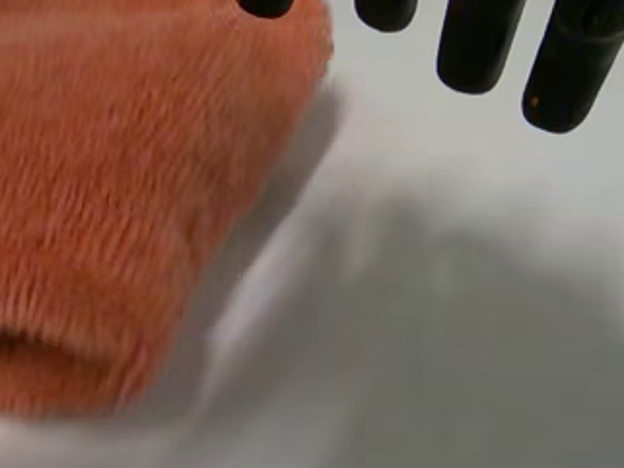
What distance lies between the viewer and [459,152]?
0.255 m

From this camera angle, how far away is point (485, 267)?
0.191 m

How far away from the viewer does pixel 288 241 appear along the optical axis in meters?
0.201

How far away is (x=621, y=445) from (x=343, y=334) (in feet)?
0.187

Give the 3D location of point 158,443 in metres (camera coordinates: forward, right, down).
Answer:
(0.137, -0.028, 0.039)

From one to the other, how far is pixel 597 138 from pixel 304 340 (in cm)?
14.9

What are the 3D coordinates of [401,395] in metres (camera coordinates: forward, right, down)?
(0.148, 0.017, 0.031)

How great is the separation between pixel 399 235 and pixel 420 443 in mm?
78

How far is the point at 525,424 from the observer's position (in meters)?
0.142

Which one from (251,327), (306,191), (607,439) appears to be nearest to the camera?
(607,439)

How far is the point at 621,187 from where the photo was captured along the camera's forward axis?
23.2 centimetres

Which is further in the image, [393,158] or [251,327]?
[393,158]

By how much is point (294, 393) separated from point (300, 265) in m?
0.049

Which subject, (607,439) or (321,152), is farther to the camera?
(321,152)

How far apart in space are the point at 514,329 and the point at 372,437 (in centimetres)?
4.8

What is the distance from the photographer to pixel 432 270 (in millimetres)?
189

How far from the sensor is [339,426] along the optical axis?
13.9 cm

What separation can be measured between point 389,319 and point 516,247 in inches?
1.89

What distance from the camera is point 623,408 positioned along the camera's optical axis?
0.478ft

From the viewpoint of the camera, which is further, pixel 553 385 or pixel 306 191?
pixel 306 191

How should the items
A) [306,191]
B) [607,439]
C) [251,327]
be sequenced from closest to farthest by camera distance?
1. [607,439]
2. [251,327]
3. [306,191]

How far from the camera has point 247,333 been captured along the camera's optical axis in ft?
0.545

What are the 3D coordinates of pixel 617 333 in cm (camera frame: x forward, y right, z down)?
(16.8, 6.4, 2.1)
